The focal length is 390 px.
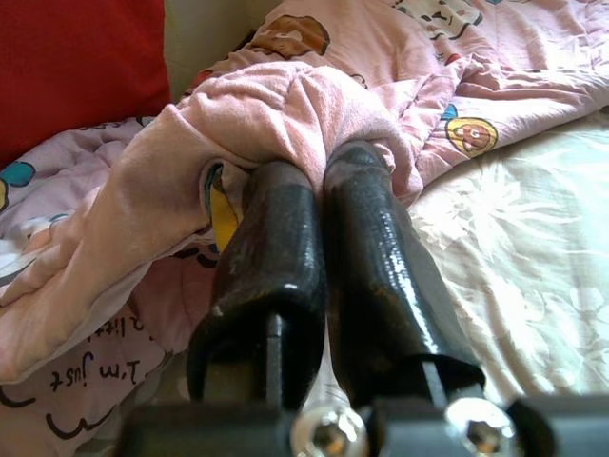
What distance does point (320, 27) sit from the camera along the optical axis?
2.476 ft

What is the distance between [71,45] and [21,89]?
0.078m

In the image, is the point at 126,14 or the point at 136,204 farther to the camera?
the point at 126,14

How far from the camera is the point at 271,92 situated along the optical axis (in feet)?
0.305

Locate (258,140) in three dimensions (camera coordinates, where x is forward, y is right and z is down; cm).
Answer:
(8.5, -0.9, -1.9)

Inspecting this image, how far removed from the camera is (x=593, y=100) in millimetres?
559

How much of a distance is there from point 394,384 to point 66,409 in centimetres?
33.7

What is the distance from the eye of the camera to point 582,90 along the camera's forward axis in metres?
0.552

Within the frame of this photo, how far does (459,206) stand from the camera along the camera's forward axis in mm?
477

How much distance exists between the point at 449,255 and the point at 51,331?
0.381m

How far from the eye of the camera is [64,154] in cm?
51.2

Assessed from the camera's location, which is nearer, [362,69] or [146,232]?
[146,232]

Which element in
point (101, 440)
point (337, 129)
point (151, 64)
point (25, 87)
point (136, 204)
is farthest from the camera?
point (151, 64)

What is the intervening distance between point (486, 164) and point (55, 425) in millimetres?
563

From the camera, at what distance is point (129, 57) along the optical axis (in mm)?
547

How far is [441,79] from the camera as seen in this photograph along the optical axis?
0.550 m

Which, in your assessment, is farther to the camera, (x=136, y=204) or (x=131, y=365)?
(x=131, y=365)

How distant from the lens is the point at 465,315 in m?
0.386

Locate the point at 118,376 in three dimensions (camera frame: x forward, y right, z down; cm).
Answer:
(32.9, -15.8, 13.1)

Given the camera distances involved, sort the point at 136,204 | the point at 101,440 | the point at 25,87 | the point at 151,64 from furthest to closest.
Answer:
the point at 151,64 > the point at 25,87 > the point at 101,440 > the point at 136,204

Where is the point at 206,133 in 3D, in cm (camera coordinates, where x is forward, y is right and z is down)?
(9.3, -2.3, -2.3)

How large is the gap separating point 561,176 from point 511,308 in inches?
9.29

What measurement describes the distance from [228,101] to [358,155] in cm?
3.5
